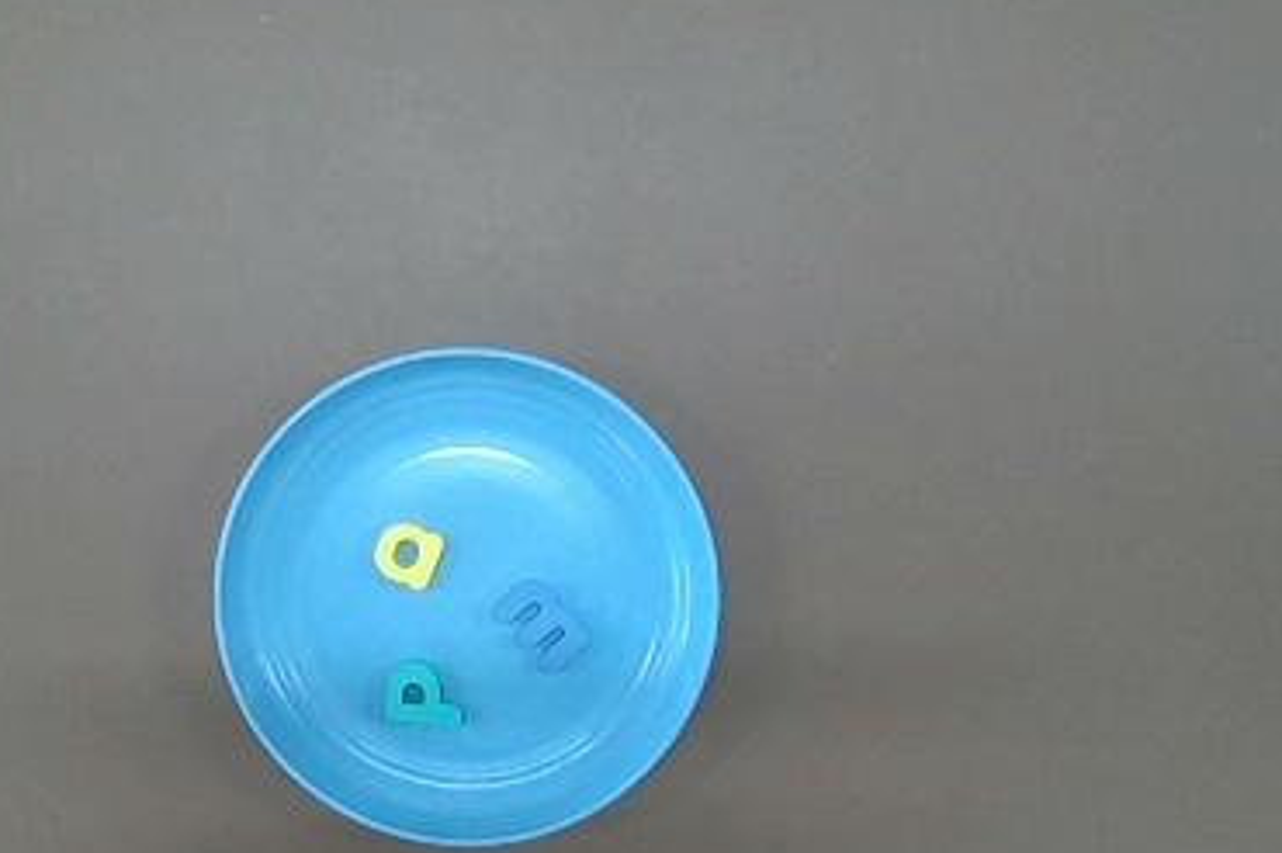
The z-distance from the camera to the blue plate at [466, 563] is 547 mm.
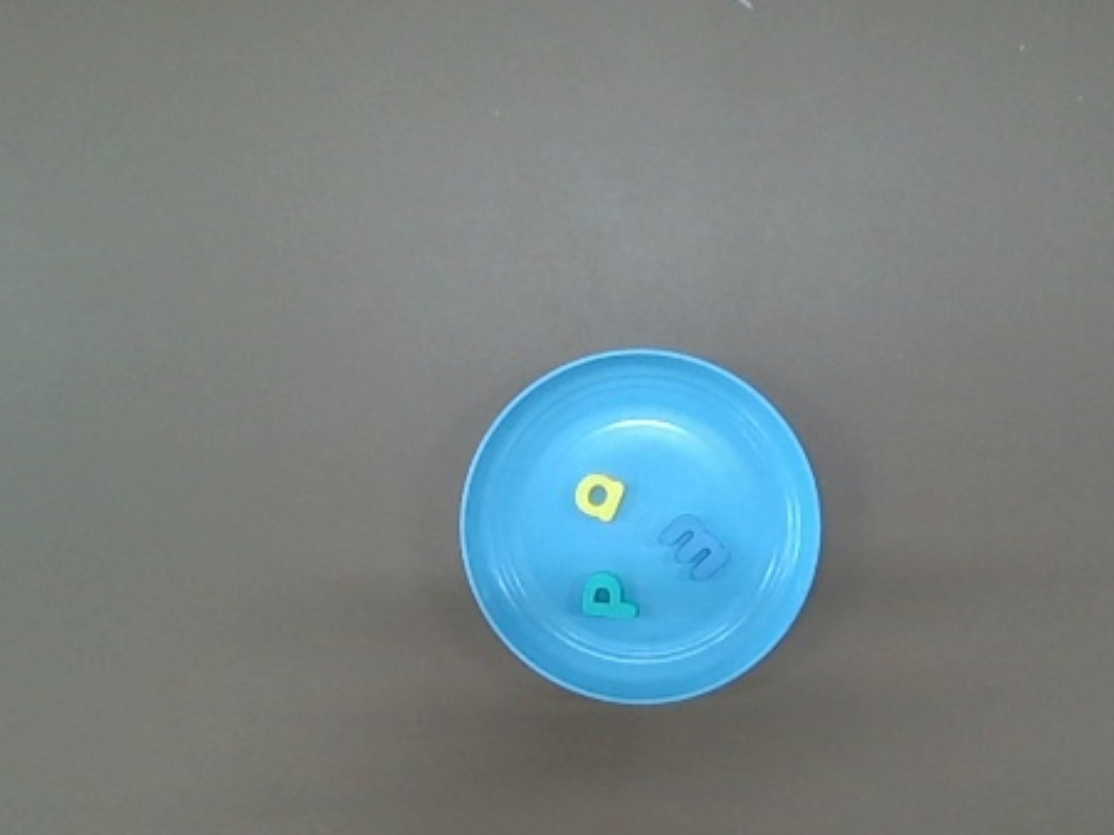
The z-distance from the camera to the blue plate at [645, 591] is 552 mm.
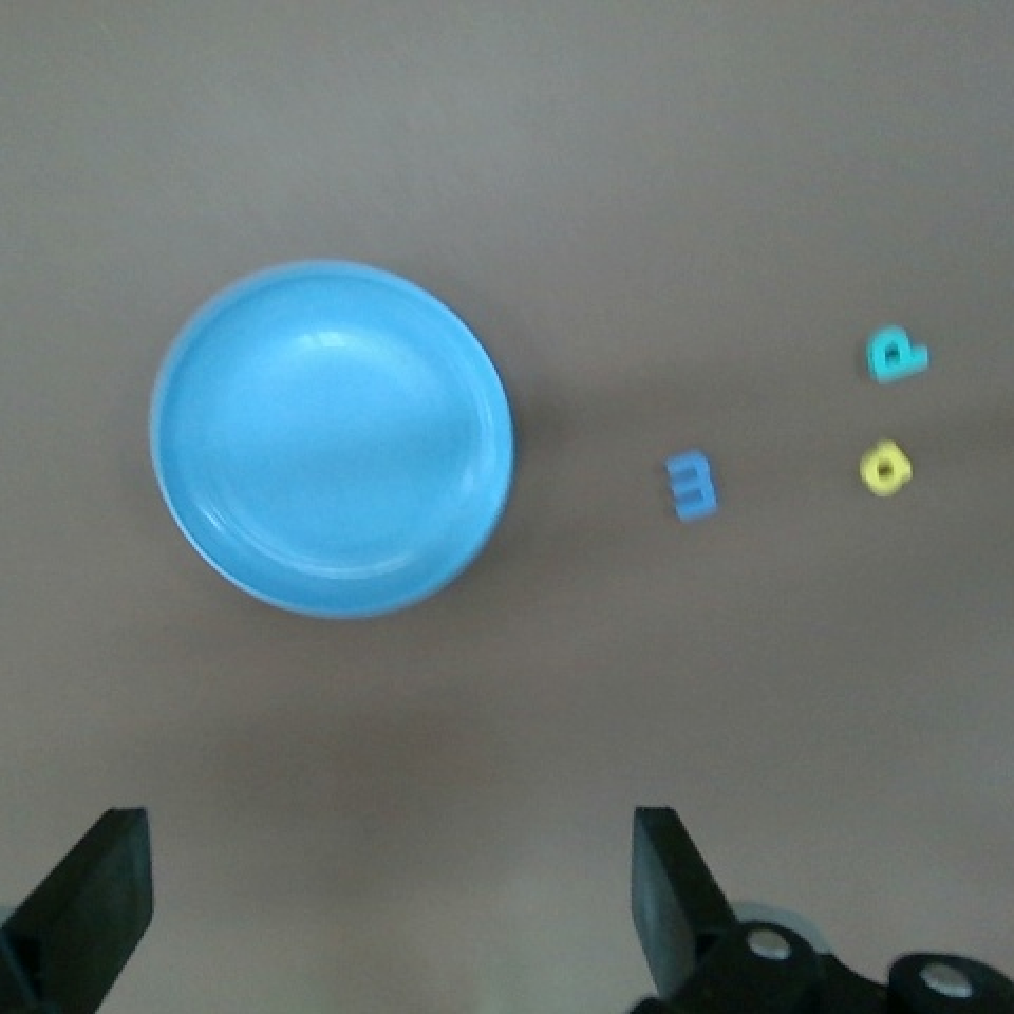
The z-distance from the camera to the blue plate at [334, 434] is 471 mm.
